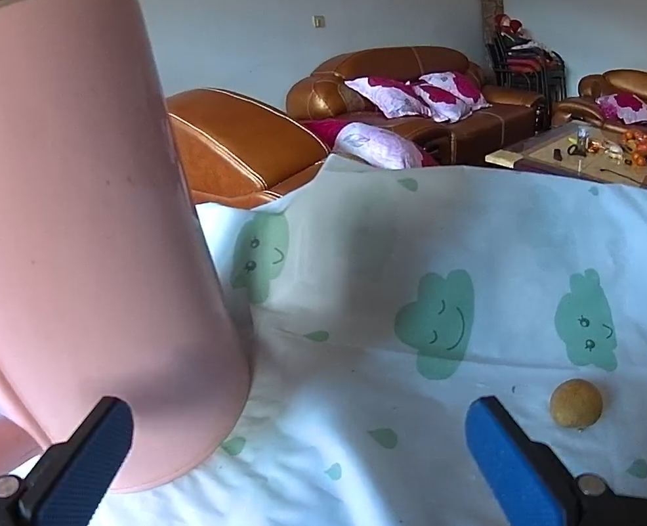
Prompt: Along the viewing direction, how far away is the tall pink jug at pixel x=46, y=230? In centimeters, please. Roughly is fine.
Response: 10 cm

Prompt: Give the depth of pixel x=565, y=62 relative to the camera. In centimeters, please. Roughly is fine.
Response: 329 cm

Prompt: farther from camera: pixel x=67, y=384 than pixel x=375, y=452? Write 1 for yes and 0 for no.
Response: 0

